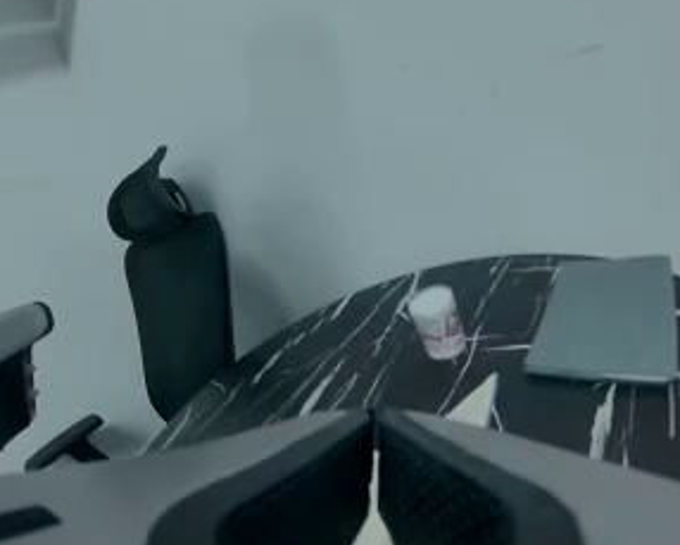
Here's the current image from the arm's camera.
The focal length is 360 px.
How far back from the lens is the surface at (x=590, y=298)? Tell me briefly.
Around 14.5 inches.

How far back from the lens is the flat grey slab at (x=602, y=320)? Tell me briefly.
Around 13.1 inches.

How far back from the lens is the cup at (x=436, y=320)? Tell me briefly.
Around 15.8 inches.

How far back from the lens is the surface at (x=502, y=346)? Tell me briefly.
Around 15.7 inches.

